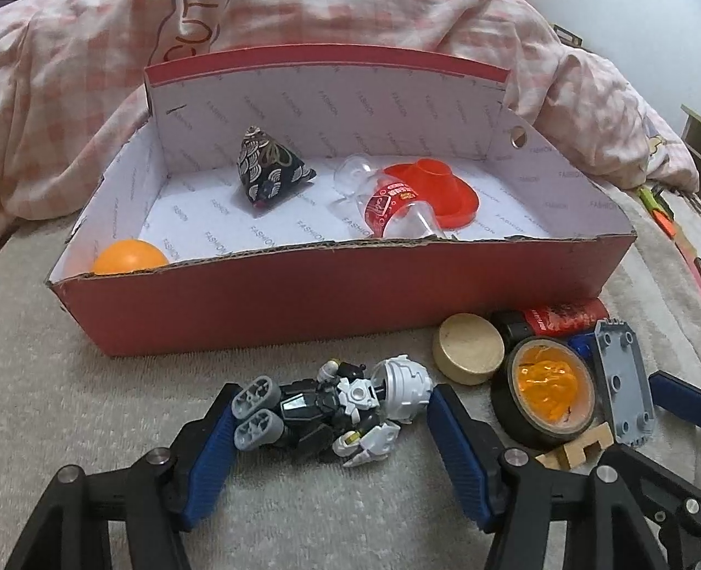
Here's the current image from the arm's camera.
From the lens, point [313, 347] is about 13.4 centimeters away.
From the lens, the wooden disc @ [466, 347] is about 12.7 centimeters away.
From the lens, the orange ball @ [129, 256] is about 11.0 centimeters away.
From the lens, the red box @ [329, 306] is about 12.2 centimeters away.
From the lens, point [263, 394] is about 9.4 centimeters away.
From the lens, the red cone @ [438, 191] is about 19.2 centimeters away.
